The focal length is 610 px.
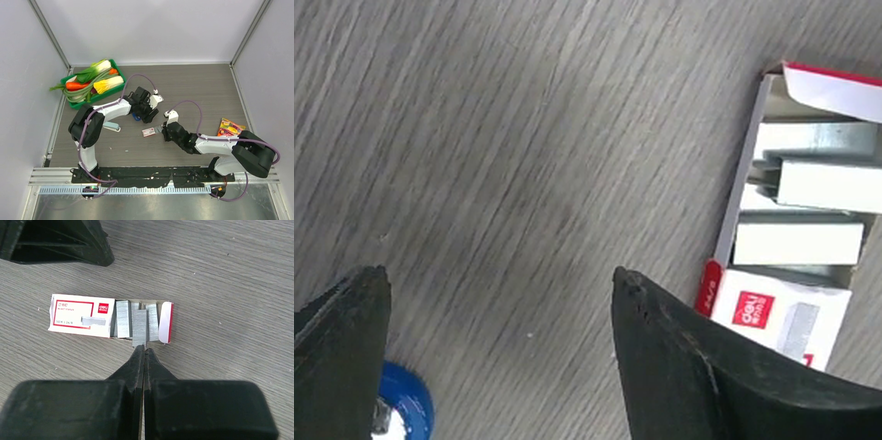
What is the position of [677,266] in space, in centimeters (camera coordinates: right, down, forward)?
(2.5, 1.3, 17.9)

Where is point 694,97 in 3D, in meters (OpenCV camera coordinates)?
(0.028, -0.033, 0.166)

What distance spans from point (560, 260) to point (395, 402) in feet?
0.201

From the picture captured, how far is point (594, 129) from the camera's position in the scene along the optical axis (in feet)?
0.535

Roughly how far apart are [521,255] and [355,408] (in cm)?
6.8

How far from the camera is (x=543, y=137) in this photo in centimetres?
16.1

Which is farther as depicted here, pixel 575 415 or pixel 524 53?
pixel 575 415

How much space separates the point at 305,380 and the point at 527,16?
10.5 cm

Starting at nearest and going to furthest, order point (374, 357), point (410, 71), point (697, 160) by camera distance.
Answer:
point (374, 357), point (410, 71), point (697, 160)

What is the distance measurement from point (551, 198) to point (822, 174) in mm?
71

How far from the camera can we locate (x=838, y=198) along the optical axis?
0.167 metres

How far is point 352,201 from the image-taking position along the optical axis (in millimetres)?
156

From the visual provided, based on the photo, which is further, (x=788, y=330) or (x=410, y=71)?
(x=788, y=330)

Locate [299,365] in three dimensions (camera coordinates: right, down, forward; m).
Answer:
(-0.041, 0.021, 0.083)

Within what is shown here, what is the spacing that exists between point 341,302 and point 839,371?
6.10 inches

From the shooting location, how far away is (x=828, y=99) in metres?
0.158

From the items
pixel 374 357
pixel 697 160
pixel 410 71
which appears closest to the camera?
pixel 374 357

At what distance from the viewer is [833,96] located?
0.521 ft

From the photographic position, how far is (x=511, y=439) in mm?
185

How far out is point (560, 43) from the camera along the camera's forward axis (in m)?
0.155

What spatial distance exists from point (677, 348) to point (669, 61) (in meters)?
0.090

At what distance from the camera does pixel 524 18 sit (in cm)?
15.1
